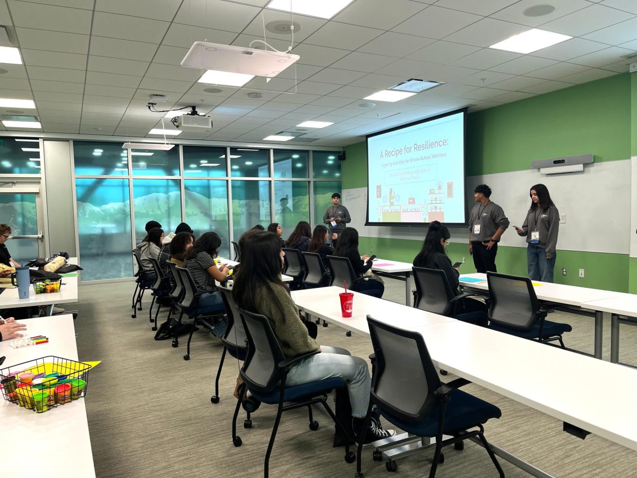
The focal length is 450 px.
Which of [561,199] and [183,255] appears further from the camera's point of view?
[561,199]

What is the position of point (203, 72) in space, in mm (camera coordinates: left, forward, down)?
(1346, 5270, -1940)

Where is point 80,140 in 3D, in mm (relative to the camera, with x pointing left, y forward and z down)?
(4836, 9203, -2004)

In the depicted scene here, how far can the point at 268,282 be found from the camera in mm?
2352

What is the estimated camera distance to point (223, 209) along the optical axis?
1073cm

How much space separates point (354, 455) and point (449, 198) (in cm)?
616

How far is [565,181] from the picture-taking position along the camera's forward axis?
6.40 meters

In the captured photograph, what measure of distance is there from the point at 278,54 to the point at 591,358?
8.58 feet

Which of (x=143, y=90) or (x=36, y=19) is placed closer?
(x=36, y=19)

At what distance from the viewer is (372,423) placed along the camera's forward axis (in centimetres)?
250

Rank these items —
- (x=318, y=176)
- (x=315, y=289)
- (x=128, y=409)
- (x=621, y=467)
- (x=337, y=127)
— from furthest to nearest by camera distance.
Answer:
(x=318, y=176), (x=337, y=127), (x=315, y=289), (x=128, y=409), (x=621, y=467)

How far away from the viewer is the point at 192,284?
4.27 m

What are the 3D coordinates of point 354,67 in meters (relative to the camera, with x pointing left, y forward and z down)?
(-0.43, 5.31, -2.02)

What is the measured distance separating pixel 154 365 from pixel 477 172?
20.0ft

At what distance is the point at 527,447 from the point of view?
8.53 ft

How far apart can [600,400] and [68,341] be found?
7.79 feet

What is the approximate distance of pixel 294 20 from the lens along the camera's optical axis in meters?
3.96

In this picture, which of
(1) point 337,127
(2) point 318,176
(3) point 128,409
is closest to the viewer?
(3) point 128,409

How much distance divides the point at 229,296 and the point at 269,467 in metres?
1.00

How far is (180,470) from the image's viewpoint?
97.4 inches

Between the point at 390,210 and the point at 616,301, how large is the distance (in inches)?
256

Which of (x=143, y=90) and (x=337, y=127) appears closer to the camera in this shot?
(x=143, y=90)

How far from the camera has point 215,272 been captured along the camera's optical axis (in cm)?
446
